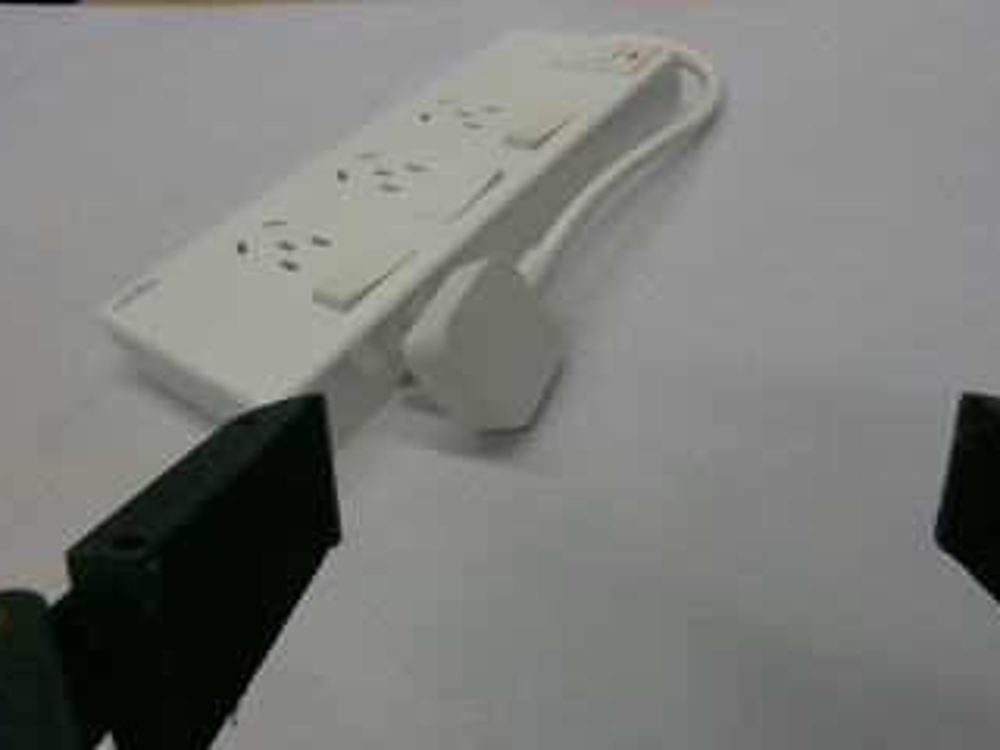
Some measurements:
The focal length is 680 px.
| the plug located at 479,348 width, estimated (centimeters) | 3.8 |
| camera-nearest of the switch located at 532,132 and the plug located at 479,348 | plug |
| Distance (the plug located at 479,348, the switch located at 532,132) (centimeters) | 10.3 |
